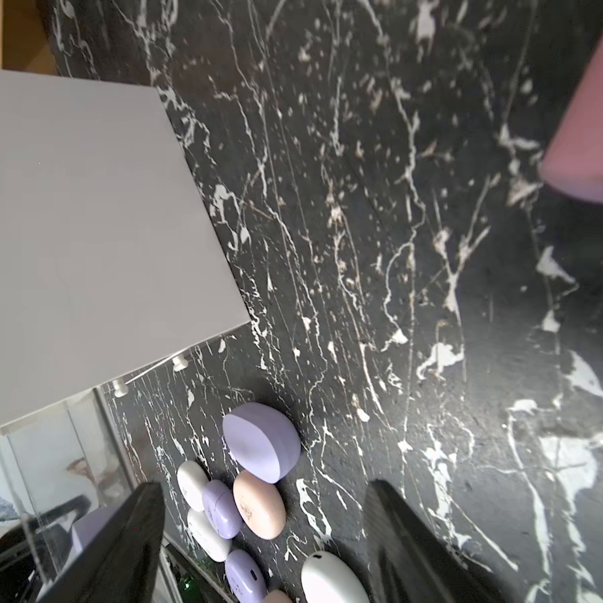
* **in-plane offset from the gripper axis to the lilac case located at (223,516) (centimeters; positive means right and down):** -3.8, 20.9
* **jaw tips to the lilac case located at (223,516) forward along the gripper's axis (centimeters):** 13.2
